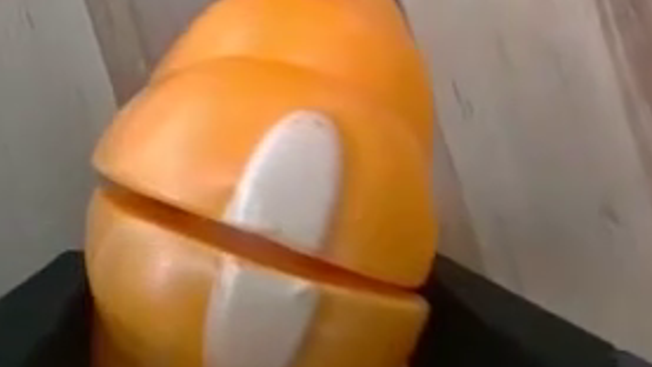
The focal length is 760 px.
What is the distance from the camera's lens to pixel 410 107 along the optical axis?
89 millimetres

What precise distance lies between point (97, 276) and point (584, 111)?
7.5cm

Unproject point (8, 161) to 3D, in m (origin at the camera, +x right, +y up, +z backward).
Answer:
(-0.045, 0.003, -0.102)

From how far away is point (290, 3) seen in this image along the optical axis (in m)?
0.088

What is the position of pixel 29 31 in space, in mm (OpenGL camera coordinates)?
(-42, 21, -102)

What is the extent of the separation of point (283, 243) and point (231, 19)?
0.028m

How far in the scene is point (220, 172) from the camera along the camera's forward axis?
0.250ft

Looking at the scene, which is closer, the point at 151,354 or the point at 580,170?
the point at 151,354

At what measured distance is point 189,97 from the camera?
0.080 metres

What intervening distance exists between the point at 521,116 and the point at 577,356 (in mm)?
45

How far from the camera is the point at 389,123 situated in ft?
0.274

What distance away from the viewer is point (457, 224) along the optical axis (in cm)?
11.4

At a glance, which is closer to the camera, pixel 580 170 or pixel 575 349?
pixel 575 349

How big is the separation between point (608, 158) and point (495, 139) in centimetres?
1.7

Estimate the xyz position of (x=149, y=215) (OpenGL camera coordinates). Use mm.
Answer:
(-19, -3, -79)

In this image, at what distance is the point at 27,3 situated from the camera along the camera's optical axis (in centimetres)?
10.2

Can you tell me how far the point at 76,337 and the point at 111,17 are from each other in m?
0.045

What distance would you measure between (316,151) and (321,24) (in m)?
0.018

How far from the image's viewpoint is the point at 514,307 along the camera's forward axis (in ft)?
0.300

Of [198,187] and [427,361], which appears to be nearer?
[198,187]

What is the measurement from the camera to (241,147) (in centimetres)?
7.7
